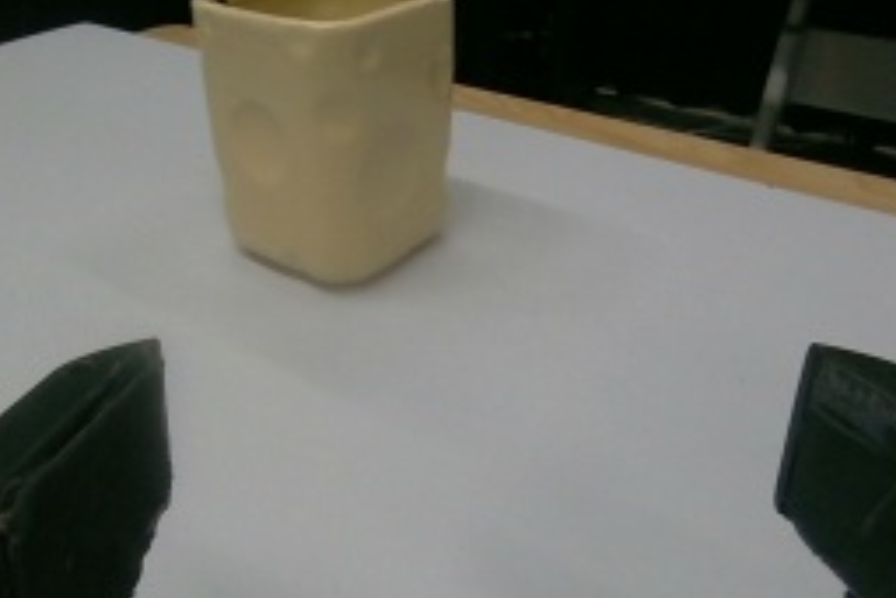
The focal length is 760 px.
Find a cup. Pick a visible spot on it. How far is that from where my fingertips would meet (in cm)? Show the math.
Where the fingertips would meet: at (458, 393), depth ≈ 11.2 cm
Cup: at (330, 43), depth ≈ 26.1 cm
Ahead = object depth - fingertip depth = 26.1 - 11.2 = 14.9 cm
Right of the fingertips ≈ -3.2 cm
Down from the fingertips ≈ -11.1 cm
Straight-line distance = √(ahead² + right² + down²) = √(14.9² + (-3.2)² + (-11.1)²) = 18.9 cm
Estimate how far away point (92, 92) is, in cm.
53.4
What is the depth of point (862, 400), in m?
0.080
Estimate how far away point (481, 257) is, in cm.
34.9
